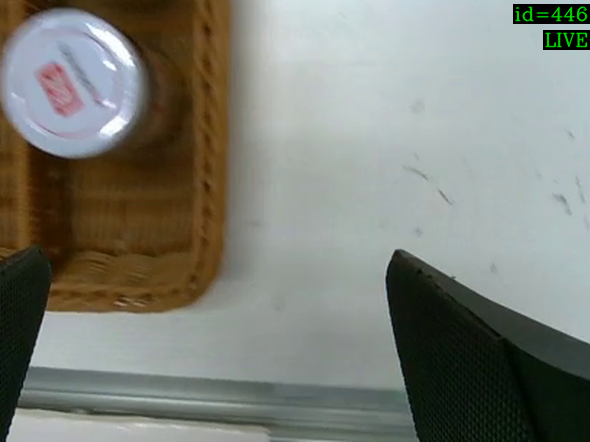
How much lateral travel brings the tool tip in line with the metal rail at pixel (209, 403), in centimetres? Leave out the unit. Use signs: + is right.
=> -1.4
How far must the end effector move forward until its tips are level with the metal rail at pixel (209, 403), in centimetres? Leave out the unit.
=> 5.2
